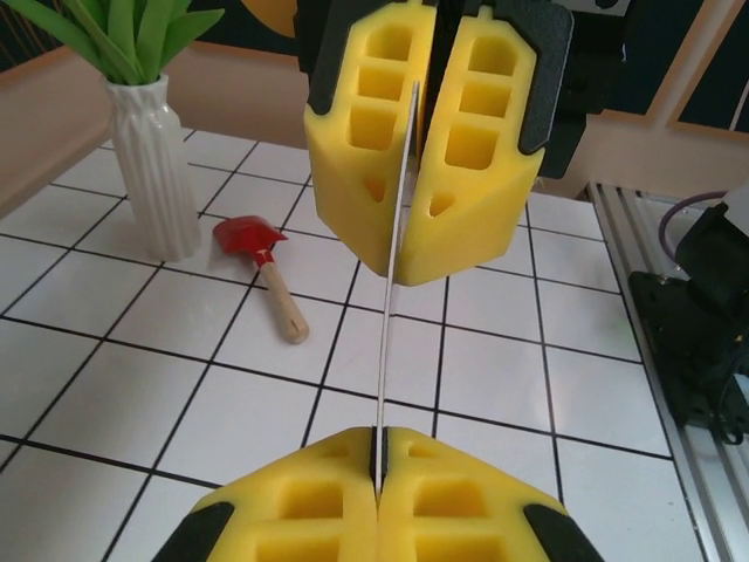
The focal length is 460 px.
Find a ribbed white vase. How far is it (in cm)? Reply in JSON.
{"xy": [146, 129], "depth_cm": 39.0}
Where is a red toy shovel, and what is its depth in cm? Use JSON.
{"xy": [251, 234], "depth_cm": 49.8}
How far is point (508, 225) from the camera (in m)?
0.112
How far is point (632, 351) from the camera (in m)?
0.462
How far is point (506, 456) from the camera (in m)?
0.368
